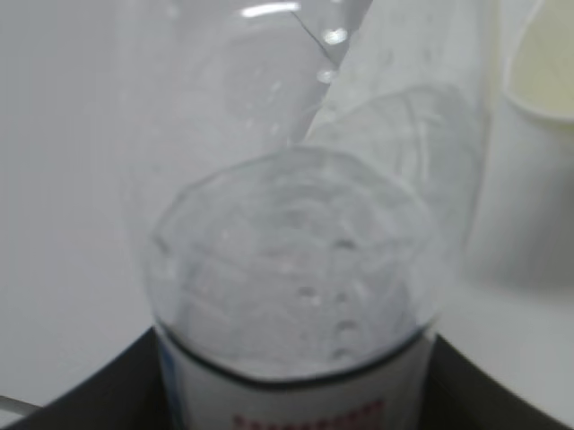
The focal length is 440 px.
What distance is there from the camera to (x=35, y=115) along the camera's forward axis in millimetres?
320

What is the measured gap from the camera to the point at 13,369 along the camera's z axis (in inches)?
11.99

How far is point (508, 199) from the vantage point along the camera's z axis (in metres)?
0.239

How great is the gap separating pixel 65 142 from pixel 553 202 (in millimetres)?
315

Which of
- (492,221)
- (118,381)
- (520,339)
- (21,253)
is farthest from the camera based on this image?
(21,253)

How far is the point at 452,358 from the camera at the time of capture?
89 mm

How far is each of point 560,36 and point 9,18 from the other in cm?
37.9

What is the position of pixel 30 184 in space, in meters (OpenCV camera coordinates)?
(-0.182, -0.012, 0.316)

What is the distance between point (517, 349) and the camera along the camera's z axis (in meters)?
0.193

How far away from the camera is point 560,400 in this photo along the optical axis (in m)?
0.172

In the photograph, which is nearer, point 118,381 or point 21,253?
point 118,381

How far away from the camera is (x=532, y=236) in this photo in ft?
0.718

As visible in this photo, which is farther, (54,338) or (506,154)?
(54,338)

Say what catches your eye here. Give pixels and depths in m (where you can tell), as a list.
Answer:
- cup (543, 81): 0.273 m
- water (296, 296)
- clear bottle (296, 270)

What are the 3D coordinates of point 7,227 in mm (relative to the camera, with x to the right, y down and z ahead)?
(-194, 19, 308)

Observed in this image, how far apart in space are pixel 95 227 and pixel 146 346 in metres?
0.262

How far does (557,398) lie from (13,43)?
15.14 inches

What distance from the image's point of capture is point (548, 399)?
0.175m
